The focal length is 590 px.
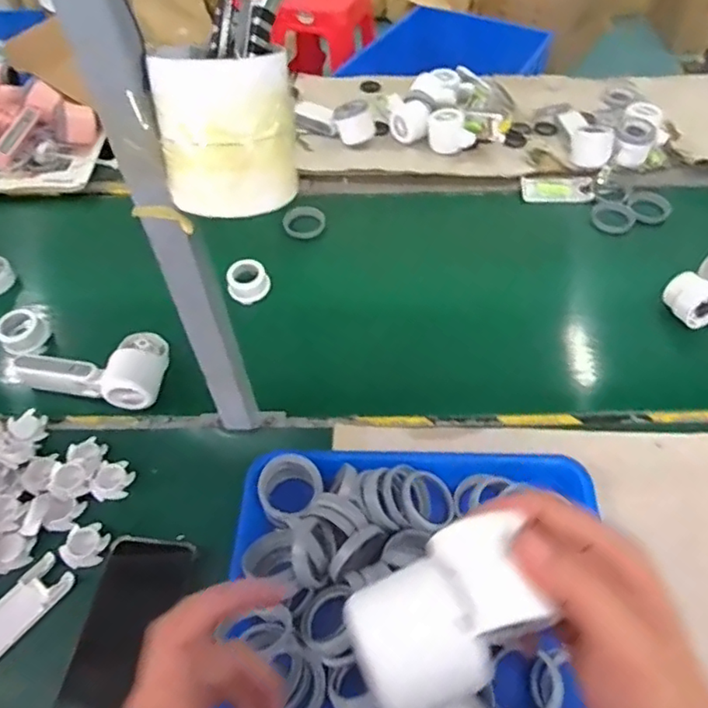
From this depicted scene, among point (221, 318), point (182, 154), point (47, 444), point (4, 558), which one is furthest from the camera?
point (47, 444)

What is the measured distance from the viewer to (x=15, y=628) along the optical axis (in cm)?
55.8

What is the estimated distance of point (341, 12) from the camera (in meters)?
2.381

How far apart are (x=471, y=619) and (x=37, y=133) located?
3.844 feet

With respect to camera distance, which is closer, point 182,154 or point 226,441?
point 182,154

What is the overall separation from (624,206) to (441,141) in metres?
0.310

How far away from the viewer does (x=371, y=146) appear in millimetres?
1007

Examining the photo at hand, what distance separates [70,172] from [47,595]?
2.361 ft

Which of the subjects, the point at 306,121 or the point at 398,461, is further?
the point at 306,121

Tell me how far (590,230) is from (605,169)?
110 mm

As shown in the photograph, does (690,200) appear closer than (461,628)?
No

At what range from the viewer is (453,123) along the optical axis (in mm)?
950

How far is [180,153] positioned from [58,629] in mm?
467

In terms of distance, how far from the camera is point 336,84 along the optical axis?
117.6 centimetres

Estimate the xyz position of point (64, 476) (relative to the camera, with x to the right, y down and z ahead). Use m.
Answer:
(-0.294, 0.125, 0.622)

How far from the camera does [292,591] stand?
51.5 cm

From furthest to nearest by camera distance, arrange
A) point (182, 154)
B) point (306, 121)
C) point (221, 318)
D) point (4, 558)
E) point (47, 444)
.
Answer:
point (306, 121), point (47, 444), point (4, 558), point (221, 318), point (182, 154)

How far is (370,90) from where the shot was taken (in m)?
1.150

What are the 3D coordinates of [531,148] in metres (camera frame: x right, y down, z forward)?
(0.301, -0.349, 0.977)

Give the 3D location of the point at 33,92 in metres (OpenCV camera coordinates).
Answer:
(-0.549, -0.450, 1.027)

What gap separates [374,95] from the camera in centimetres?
112.6

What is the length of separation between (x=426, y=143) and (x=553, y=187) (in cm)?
23.1

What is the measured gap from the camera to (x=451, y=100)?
99.7 centimetres
